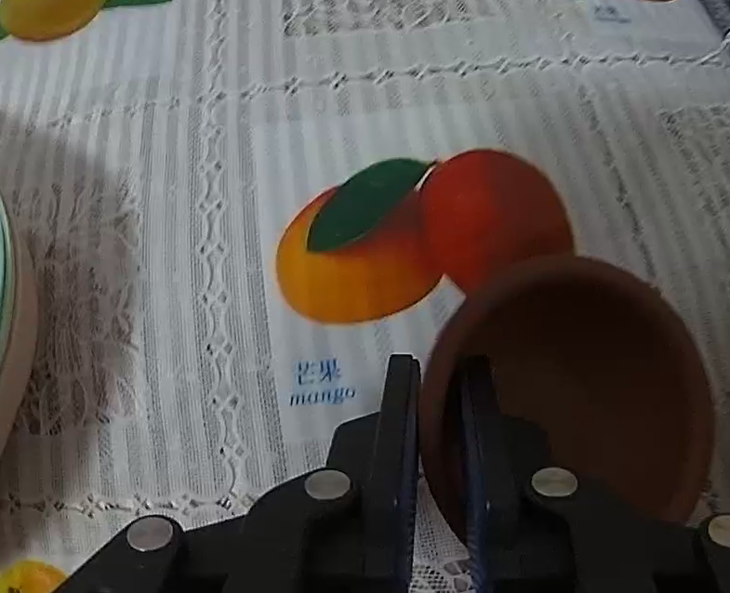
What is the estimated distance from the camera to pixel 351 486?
8.2 cm

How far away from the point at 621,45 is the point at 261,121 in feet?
0.441

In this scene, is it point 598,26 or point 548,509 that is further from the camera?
point 598,26

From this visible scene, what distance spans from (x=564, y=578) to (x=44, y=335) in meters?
0.145

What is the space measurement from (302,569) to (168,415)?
85 mm

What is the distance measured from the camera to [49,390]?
142 millimetres

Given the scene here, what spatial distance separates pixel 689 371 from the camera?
0.117 m

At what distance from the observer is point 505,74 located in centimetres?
17.7

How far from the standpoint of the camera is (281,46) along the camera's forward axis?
0.589 feet

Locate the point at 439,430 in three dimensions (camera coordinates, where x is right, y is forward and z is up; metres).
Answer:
(0.014, 0.108, -0.026)

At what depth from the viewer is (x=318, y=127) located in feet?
0.554

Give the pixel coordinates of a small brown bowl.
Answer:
(584,373)

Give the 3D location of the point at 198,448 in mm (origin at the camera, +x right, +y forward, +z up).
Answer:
(-43, 139, -39)

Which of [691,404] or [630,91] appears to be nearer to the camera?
[691,404]

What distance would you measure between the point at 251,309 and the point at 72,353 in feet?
0.178

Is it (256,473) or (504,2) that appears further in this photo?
(504,2)

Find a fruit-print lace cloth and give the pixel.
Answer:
(351, 47)

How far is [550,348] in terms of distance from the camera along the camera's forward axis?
136 mm

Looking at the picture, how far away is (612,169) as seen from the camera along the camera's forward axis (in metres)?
0.165
